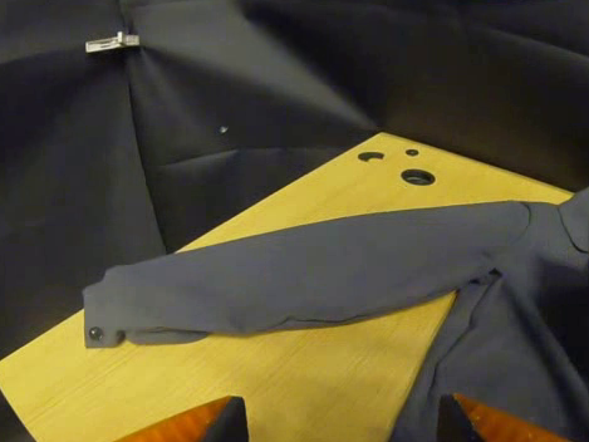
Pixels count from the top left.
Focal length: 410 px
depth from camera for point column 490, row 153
0.609 m.
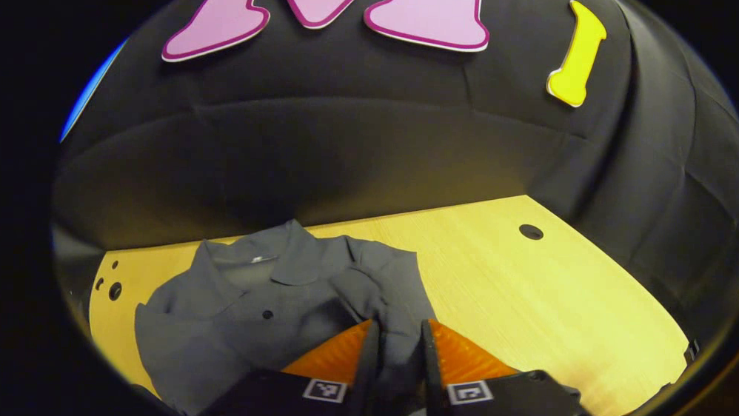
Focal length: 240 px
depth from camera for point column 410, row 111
0.266 m.
